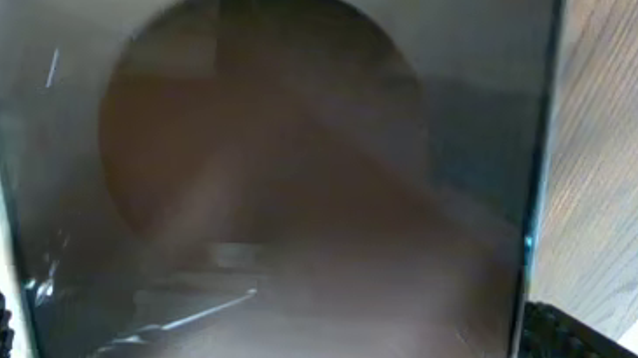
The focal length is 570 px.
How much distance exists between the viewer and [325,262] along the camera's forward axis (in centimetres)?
9.0

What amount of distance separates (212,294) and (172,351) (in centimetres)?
1.2

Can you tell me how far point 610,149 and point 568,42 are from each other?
0.422ft

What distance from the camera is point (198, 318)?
9.1 cm

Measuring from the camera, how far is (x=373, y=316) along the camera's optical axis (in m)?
0.09

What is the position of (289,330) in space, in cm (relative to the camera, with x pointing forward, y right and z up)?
(9.3, -0.5, -2.4)

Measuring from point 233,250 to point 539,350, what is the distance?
5.0 cm

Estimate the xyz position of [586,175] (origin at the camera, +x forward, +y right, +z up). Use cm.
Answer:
(40.7, 18.4, 0.3)

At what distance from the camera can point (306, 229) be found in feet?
0.29

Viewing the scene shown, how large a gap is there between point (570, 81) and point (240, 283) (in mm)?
281

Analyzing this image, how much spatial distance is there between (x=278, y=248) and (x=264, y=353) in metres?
0.02

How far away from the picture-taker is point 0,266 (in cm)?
27.9

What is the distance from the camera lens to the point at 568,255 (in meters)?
0.51

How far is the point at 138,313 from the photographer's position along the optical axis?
91 millimetres

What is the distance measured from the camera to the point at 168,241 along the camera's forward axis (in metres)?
0.09

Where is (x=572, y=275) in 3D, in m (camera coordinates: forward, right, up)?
(0.546, 0.231, -0.087)

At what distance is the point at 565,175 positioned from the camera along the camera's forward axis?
1.300 feet

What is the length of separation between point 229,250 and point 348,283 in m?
0.02
